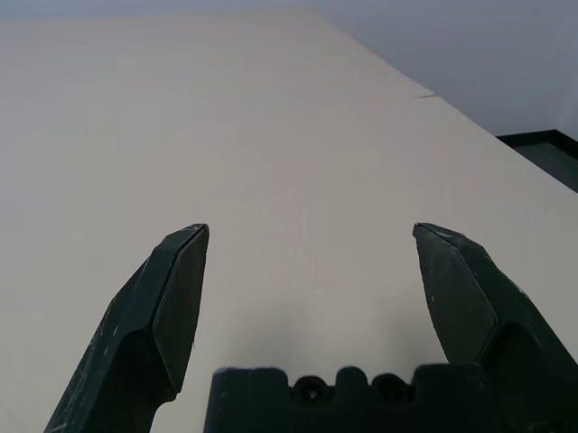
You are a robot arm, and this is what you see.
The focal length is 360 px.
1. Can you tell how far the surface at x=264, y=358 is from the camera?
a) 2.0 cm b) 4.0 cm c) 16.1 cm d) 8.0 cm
c) 16.1 cm
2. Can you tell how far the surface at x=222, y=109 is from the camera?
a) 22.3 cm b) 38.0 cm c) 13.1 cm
b) 38.0 cm
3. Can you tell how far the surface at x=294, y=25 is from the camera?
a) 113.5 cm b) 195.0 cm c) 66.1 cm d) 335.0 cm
c) 66.1 cm
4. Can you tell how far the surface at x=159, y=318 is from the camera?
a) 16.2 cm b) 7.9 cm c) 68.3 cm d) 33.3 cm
b) 7.9 cm
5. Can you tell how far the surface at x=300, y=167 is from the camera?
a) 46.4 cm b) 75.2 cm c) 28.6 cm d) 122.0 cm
c) 28.6 cm
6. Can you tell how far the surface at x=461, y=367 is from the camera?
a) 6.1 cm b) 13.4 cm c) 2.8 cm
a) 6.1 cm
